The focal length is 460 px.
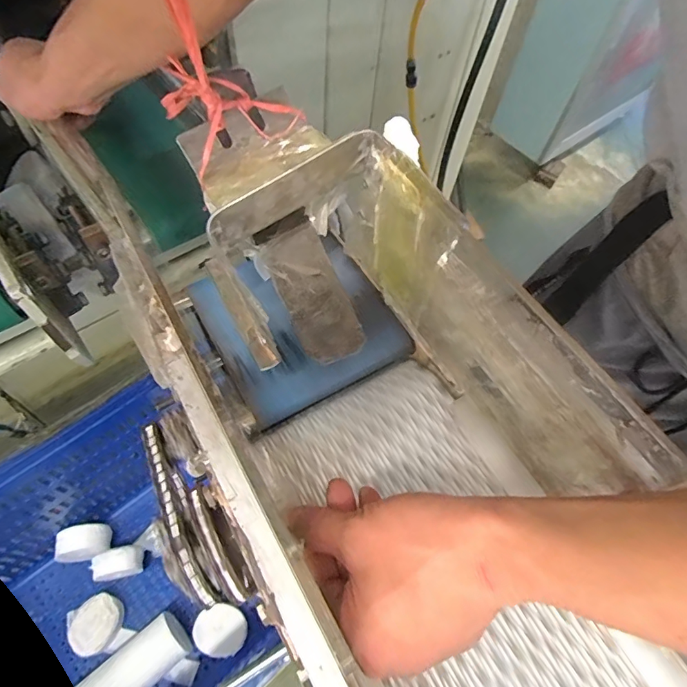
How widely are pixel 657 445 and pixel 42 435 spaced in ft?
2.644

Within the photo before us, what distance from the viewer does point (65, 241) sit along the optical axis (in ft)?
1.925

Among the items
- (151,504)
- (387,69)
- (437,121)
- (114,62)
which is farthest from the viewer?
(151,504)

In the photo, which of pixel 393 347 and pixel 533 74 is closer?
pixel 393 347

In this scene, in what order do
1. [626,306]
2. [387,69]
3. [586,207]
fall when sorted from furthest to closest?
[586,207] > [387,69] > [626,306]

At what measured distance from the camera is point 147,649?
2.756ft

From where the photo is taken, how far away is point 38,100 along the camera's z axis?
1.280ft

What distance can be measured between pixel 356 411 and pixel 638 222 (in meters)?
0.265

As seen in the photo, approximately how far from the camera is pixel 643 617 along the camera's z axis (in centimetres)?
15.5

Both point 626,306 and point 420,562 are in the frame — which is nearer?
point 420,562

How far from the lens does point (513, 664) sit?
26.6 centimetres

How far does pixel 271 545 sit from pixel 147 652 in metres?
0.858

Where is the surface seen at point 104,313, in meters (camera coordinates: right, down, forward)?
(-0.380, -0.048, 0.723)

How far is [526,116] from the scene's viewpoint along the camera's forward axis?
147.8cm

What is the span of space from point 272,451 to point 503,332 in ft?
0.588

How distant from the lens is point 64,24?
33.5 centimetres

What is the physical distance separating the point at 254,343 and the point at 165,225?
8.55 inches

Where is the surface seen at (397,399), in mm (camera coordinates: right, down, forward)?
(41, 43, 345)

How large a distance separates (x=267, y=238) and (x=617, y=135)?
2.034 meters

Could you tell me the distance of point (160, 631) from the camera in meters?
0.858

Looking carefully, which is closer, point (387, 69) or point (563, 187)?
point (387, 69)

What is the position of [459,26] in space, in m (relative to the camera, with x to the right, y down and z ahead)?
(0.196, -0.533, 0.766)

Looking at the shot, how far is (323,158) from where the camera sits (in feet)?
0.966
